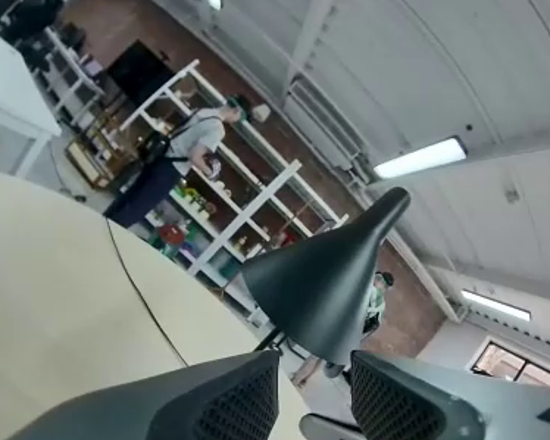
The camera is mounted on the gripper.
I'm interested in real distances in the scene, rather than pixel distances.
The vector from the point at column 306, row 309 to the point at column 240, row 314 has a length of 10 ft.
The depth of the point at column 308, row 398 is 7 ft.
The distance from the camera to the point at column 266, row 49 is 10 ft.
